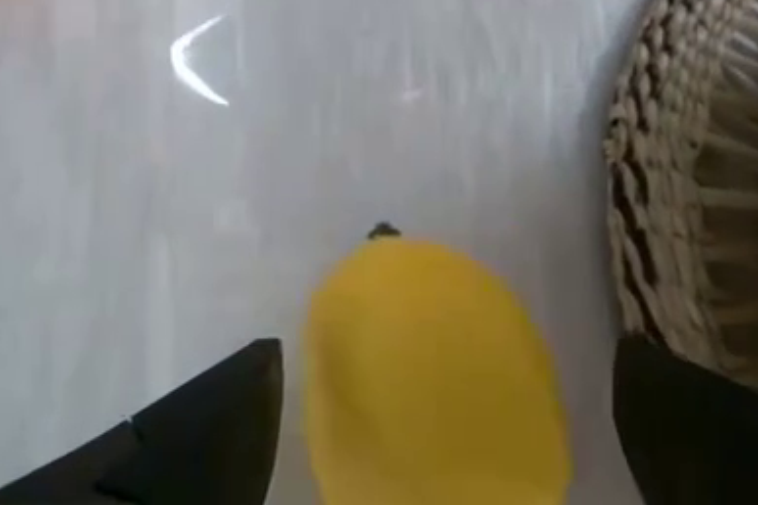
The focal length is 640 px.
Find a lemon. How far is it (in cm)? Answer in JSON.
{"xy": [433, 412], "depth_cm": 10.8}
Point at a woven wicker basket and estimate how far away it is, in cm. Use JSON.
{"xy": [711, 100], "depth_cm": 18.5}
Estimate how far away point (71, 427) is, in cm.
13.2
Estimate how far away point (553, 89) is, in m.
0.185
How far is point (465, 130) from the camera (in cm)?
17.5
